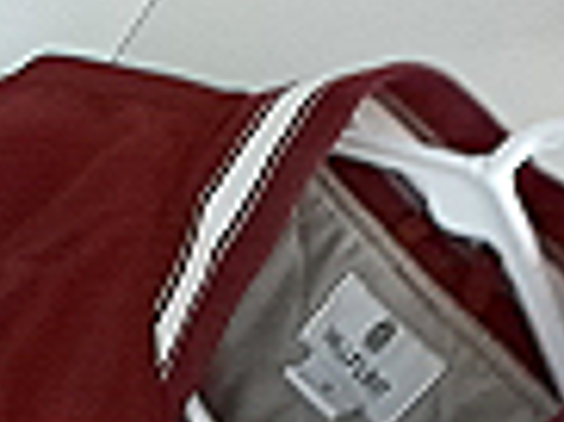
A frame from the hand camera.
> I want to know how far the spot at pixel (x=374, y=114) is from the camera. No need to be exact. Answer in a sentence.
The distance from the camera to the spot at pixel (x=374, y=114) comes out to 215 millimeters.
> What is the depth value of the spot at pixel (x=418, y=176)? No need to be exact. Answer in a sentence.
The spot at pixel (x=418, y=176) appears at a camera distance of 206 millimeters.
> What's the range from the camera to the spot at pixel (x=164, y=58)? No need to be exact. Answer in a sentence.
The spot at pixel (x=164, y=58) sits 349 millimeters from the camera.
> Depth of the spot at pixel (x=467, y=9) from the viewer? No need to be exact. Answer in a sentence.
The range from the camera to the spot at pixel (x=467, y=9) is 288 millimeters.
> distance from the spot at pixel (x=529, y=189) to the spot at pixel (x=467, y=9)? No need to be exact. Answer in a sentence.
Going straight from the spot at pixel (x=529, y=189) to the spot at pixel (x=467, y=9) covers 121 millimeters.
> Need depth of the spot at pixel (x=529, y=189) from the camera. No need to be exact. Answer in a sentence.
The camera sees the spot at pixel (x=529, y=189) at a depth of 207 millimeters.
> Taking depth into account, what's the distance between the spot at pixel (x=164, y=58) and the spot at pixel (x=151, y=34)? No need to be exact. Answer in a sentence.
The vector from the spot at pixel (x=164, y=58) to the spot at pixel (x=151, y=34) has a length of 20 millimeters.
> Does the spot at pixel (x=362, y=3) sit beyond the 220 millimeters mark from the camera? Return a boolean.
True
